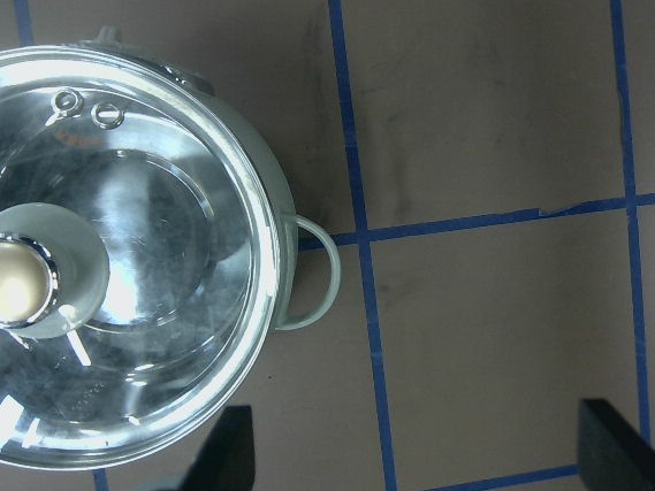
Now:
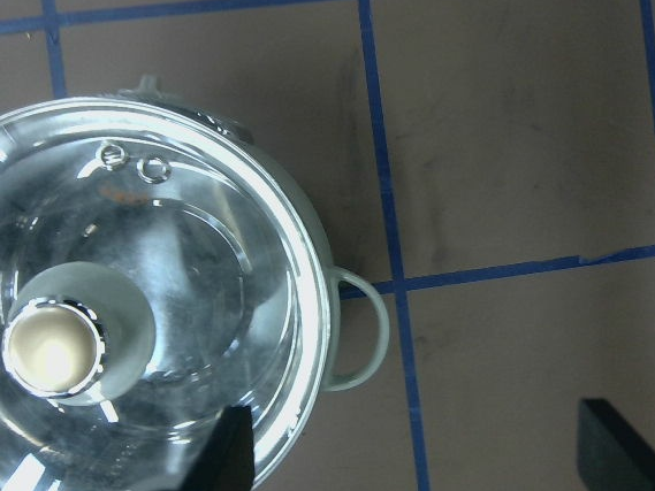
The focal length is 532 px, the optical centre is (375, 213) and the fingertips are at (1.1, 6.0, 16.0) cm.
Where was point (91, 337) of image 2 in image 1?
[45, 273]
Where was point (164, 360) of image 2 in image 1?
[130, 305]
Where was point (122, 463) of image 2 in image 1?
[85, 400]
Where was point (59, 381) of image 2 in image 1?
[16, 313]
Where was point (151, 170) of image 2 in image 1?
[104, 116]
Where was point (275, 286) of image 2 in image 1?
[232, 232]
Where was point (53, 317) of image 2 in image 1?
[9, 253]
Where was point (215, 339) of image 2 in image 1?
[181, 286]
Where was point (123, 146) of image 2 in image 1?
[78, 93]
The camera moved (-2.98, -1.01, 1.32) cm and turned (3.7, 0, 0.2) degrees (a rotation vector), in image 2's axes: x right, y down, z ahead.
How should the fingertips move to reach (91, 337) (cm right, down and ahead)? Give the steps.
Match in image 1: (45, 273)
Lens distortion: small
Corrected for the turn = (45, 273) rotated by (-3.7, 0, -0.2) degrees = (42, 309)
Shift in x = 42 - 91 = -49 px
Pixels from centre = 42 - 375 = -333 px
Depth = (focal length × move right - pixels from centre × move ahead) / shift = (532 × (-2.98) - (-333) × 1.32) / (-49) = (-1585.36 - (-439.56)) / (-49) = -1145.8 / (-49) = 23.4 cm
Right of the camera = (x - centre x) × depth / focal length = (91 - 375) × 23.4 / 532 = -12.5 cm
Down from the camera = (y - centre y) × depth / focal length = (337 - 213) × 23.4 / 532 = 5.5 cm
Offset = (right, down, depth) - fingertips = (-12.5, 5.5, 23.4) - (1.1, 6.0, 16.0) = (-13.6, -0.5, 7.4) cm
If I closed now, would that point be between the fingertips? no
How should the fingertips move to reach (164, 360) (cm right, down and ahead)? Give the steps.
Match in image 1: (130, 305)
Lens distortion: small
Corrected for the turn = (130, 305) rotated by (-3.7, 0, -0.2) degrees = (127, 342)
Shift in x = 127 - 164 = -37 px
Pixels from centre = 127 - 375 = -248 px
Depth = (focal length × move right - pixels from centre × move ahead) / shift = (532 × (-2.98) - (-248) × 1.32) / (-37) = (-1585.36 - (-327.36)) / (-37) = -1258 / (-37) = 34.0 cm
Right of the camera = (x - centre x) × depth / focal length = (164 - 375) × 34.0 / 532 = -13.5 cm
Down from the camera = (y - centre y) × depth / focal length = (360 - 213) × 34.0 / 532 = 9.4 cm
Offset = (right, down, depth) - fingertips = (-13.5, 9.4, 34.0) - (1.1, 6.0, 16.0) = (-14.6, 3.4, 18.0) cm
If I closed now, would that point be between the fingertips? no
